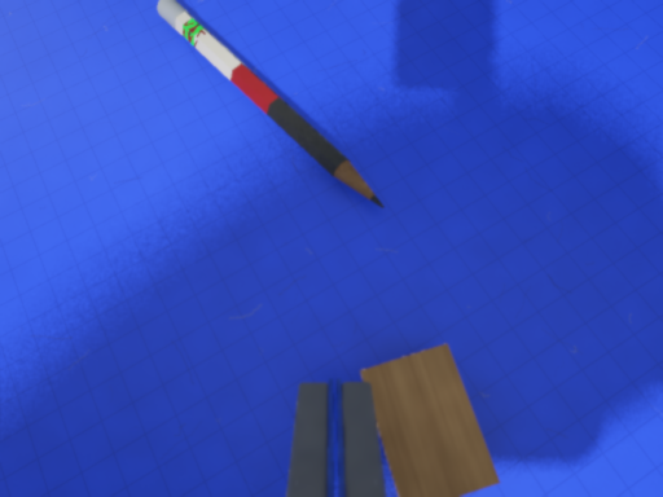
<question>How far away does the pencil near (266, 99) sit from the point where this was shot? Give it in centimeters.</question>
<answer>Maybe 16.2 centimeters.</answer>
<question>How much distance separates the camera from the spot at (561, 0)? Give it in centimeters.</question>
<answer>18.4 centimeters or so.</answer>
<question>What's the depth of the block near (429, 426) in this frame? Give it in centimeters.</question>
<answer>11.9 centimeters or so.</answer>
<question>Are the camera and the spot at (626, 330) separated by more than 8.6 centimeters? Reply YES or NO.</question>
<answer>YES</answer>
